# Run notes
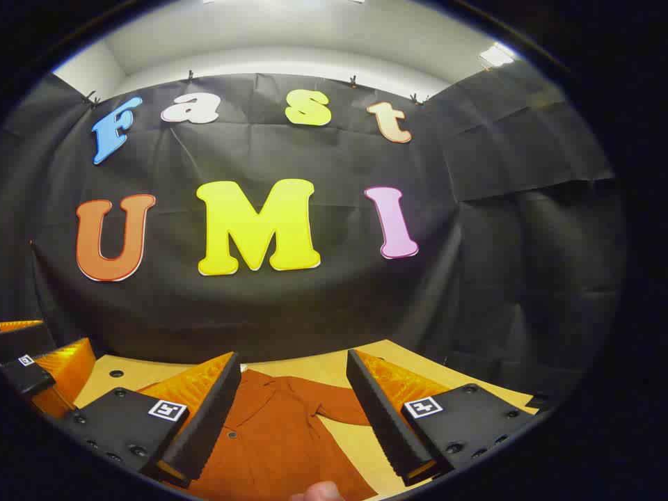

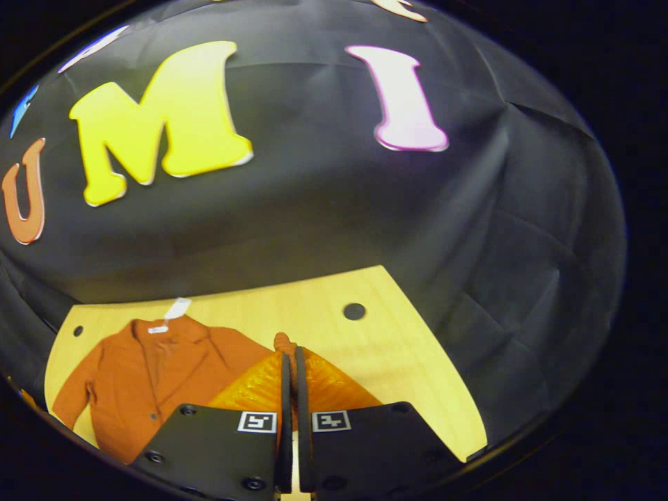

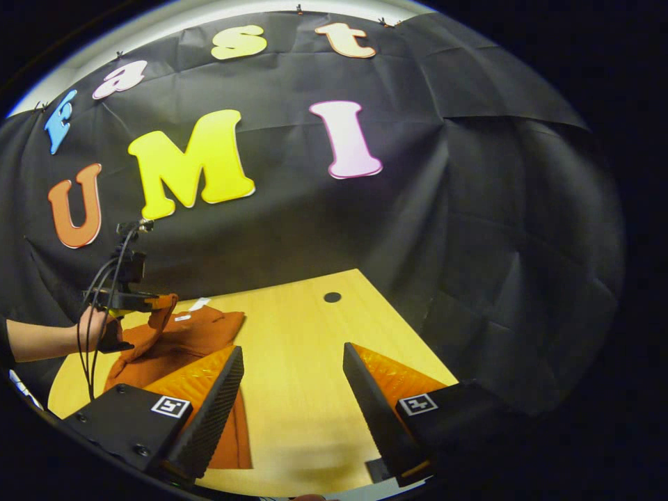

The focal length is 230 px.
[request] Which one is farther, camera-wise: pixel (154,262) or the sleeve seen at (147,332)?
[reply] Pixel (154,262)
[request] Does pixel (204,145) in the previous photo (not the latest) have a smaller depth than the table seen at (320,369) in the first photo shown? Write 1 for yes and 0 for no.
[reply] 1
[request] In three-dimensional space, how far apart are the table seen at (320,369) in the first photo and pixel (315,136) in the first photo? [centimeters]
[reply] 89.2 cm
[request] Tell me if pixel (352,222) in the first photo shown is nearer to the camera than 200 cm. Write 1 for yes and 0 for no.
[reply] 1
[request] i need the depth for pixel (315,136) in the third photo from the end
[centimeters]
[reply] 72.1 cm
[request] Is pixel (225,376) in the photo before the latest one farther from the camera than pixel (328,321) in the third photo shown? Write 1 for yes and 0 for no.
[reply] 0
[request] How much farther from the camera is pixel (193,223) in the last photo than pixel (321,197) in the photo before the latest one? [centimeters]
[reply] 12.7 cm
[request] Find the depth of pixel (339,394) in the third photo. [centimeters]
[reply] 34.0 cm
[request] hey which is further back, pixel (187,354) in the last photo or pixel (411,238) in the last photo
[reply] Pixel (411,238) in the last photo
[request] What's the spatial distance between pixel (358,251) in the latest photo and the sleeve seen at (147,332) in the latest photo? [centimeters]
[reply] 76.5 cm
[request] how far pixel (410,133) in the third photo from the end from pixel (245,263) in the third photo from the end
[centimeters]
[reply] 97.7 cm
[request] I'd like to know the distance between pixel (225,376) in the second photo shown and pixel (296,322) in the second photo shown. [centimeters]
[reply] 20.5 cm
